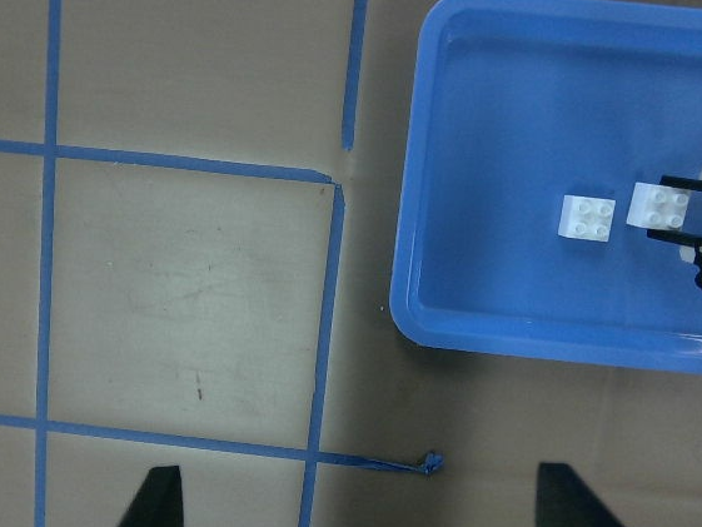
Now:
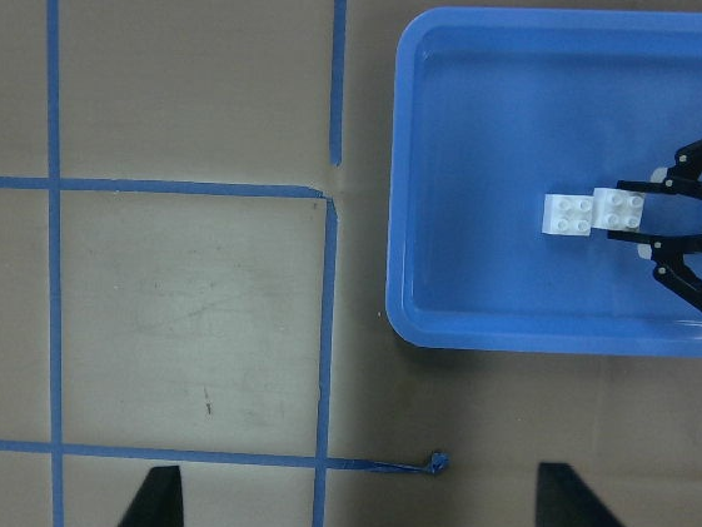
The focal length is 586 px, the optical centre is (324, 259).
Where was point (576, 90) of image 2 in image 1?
[606, 86]
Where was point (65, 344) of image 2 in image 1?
[54, 319]
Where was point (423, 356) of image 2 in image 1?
[425, 354]
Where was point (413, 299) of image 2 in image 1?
[419, 295]
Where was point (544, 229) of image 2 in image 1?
[561, 231]
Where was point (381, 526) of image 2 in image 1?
[369, 524]
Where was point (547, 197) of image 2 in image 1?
[566, 198]
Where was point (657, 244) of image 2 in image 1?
moved
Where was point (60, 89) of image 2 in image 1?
[61, 51]
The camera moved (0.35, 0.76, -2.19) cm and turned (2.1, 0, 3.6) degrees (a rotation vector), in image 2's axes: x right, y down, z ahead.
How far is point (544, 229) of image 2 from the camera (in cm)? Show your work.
In image 1: (561, 231)
Lens distortion: small
With the camera's turn undone = (561, 231) rotated by (-2.1, 0, -3.6) degrees = (559, 238)
Disparity in x = 559 - 544 = 15 px
Pixels from centre = 559 - 324 = 235 px
Depth = (focal length * move right - pixels from centre * move ahead) / disparity = (586 * 0.35 - 235 * (-2.19)) / 15 = (205.1 - (-514.65)) / 15 = 719.75 / 15 = 48.0 cm
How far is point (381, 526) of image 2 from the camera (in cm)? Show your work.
In image 1: (369, 524)
Lens distortion: small
With the camera's turn undone = (369, 524) rotated by (-2.1, 0, -3.6) degrees = (387, 547)
Disparity in y = 547 - 526 = 21 px
Pixels from centre = 547 - 259 = 288 px
Depth = (focal length * move down - pixels from centre * move ahead) / disparity = (586 * 0.76 - 288 * (-2.19)) / 21 = (445.36 - (-630.72)) / 21 = 1076.08 / 21 = 51.2 cm
